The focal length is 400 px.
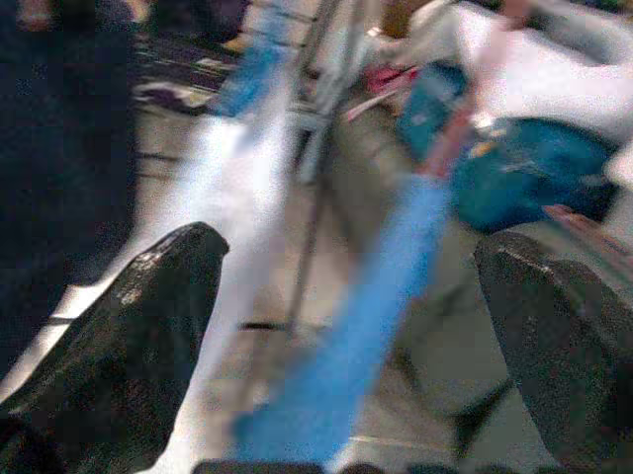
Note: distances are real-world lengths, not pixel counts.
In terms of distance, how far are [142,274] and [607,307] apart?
0.078 m

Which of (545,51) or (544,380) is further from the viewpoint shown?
(545,51)

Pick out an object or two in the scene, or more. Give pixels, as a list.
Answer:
- blue hanger (346, 346)

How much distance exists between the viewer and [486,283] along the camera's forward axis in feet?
0.321

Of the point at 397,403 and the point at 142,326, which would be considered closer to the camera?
the point at 142,326

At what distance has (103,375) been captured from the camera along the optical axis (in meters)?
0.058

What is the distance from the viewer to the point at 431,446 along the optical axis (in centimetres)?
88.4

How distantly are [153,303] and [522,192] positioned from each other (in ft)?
3.101

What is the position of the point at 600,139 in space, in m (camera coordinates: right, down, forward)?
(0.589, -0.189, 0.832)

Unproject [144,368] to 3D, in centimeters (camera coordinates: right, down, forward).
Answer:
(-2.7, 2.2, 6.5)

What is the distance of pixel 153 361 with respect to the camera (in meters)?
0.067

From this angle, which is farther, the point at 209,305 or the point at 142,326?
the point at 209,305

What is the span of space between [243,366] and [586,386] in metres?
0.936

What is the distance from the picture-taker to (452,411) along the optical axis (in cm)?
92.0

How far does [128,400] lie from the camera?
0.205ft

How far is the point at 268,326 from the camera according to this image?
3.398 ft

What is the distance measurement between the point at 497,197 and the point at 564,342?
3.000 feet

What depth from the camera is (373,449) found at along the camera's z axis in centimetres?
84.6
